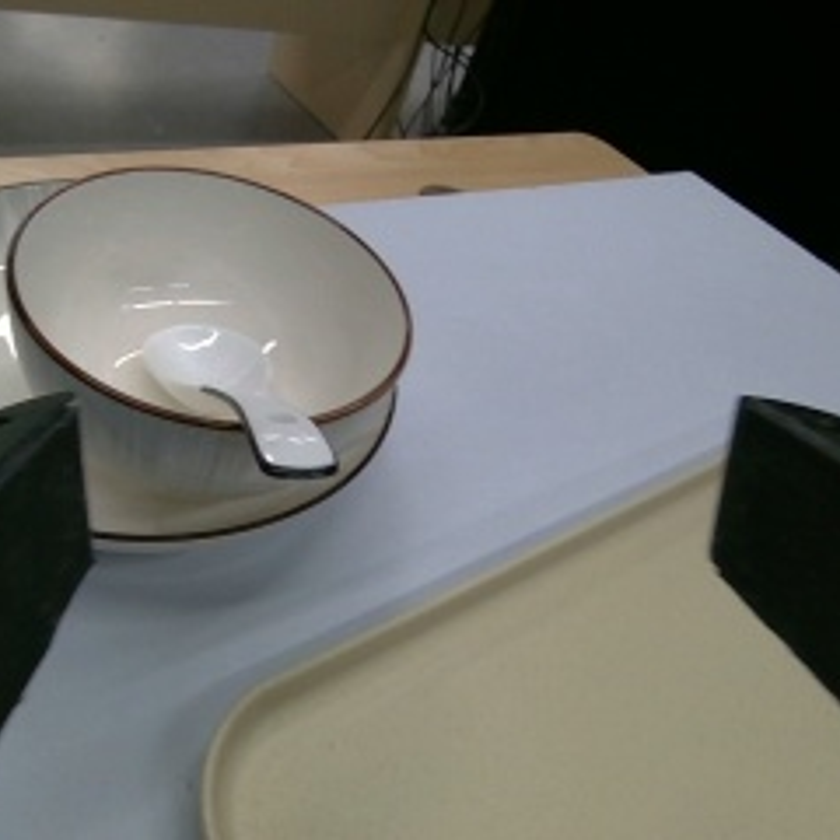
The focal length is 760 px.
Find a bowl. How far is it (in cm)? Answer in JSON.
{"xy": [159, 250], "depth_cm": 25.3}
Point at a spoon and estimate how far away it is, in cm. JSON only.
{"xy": [204, 358], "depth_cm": 25.2}
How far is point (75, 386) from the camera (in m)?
0.182
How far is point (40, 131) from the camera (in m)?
1.731
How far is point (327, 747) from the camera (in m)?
0.202
